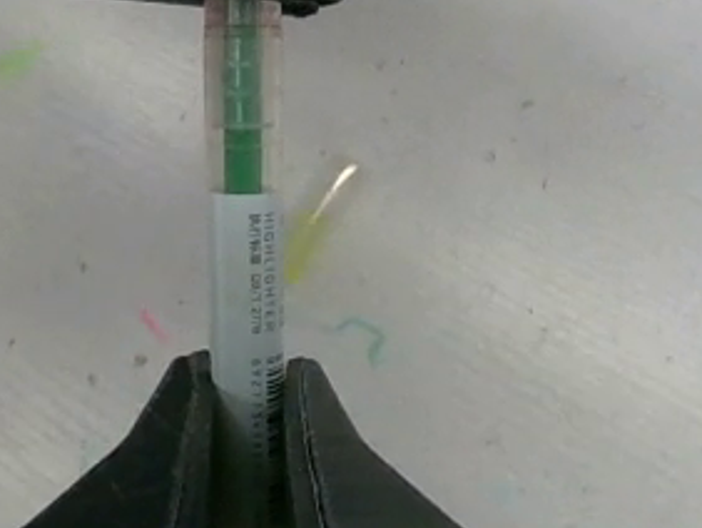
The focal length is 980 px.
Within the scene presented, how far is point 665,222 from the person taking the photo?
10.98 inches

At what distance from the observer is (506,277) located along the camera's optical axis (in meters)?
0.28

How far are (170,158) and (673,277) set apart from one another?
0.483 ft

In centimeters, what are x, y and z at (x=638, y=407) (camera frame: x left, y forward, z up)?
(-7.6, 27.2, -3.8)

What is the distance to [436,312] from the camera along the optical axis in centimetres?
27.9

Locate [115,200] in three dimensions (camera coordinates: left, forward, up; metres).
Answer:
(0.071, 0.291, 0.019)

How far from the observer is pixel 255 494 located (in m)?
0.14

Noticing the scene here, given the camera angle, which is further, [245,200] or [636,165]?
[636,165]

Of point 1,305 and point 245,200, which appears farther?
point 1,305

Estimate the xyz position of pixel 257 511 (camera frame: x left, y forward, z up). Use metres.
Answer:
(0.013, 0.136, -0.034)

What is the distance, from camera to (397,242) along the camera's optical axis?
0.28 m

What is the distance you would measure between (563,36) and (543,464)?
0.400 feet

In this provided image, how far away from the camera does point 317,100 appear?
0.955 feet

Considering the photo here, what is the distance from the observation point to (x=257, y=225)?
0.13m

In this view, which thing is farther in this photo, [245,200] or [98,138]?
[98,138]

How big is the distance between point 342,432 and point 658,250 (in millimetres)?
182

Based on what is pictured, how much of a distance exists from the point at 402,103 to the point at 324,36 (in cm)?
3.2

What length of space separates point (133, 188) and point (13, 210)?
0.126ft

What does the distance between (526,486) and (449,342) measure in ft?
0.14

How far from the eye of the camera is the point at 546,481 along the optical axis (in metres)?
0.27

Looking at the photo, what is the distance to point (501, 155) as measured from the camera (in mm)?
285
